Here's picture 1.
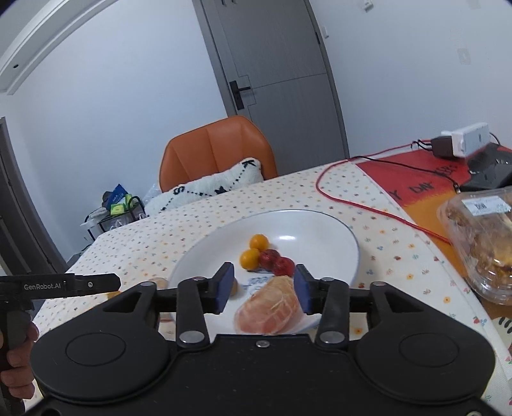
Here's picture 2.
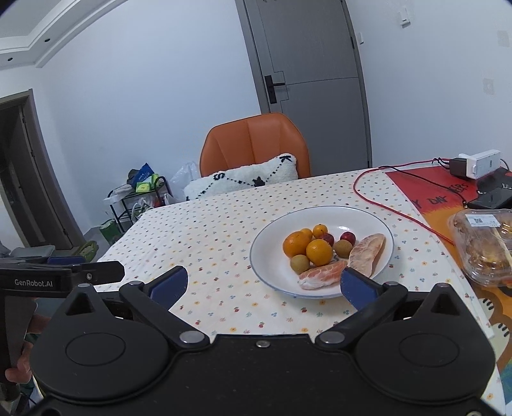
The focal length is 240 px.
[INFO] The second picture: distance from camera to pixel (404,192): 46.8 cm
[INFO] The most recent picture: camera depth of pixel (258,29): 148.3 cm
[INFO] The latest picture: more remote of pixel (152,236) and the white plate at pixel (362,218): pixel (152,236)
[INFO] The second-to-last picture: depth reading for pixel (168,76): 156.6 cm
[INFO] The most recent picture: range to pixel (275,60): 161.1 cm
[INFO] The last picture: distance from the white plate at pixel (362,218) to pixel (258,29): 183.3 cm
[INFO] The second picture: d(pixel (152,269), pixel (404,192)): 55.6 cm
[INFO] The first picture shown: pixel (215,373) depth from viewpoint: 4.4 cm
